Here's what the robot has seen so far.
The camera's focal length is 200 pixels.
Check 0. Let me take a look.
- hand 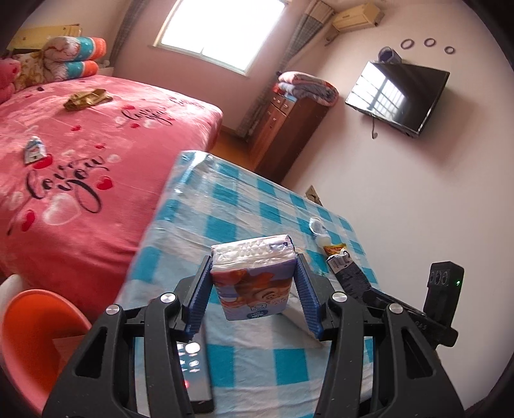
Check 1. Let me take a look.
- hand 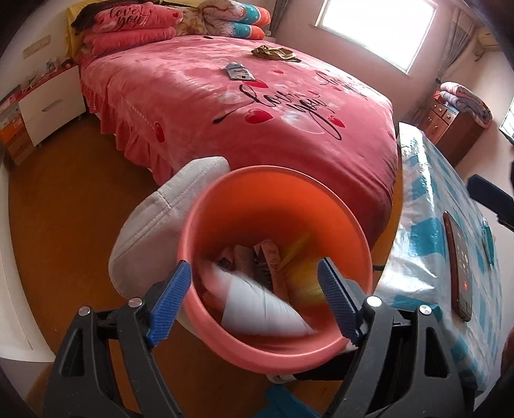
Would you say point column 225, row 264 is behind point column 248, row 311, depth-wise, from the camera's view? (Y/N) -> Y.
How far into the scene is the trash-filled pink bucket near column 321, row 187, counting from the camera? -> 24.2 centimeters.
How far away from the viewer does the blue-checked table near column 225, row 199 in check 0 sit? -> 41.1 centimeters.
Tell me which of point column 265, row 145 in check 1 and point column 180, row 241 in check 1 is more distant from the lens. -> Point column 265, row 145 in check 1.
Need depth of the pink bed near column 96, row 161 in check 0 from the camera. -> 43.2 centimeters.
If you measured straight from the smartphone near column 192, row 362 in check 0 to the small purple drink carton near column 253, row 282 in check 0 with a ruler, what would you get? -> 14.3 centimeters.
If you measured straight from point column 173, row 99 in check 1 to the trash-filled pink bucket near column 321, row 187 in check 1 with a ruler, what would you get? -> 41.6 centimeters.
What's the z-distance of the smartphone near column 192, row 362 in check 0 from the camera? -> 15.3 centimeters.
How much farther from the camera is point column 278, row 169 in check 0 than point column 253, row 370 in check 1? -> 176.7 centimeters.
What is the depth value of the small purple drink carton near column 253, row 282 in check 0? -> 10.6 centimeters.
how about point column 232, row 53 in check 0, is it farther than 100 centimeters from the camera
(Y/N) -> Y.
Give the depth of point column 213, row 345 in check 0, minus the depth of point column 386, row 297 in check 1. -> 6.7 centimeters.
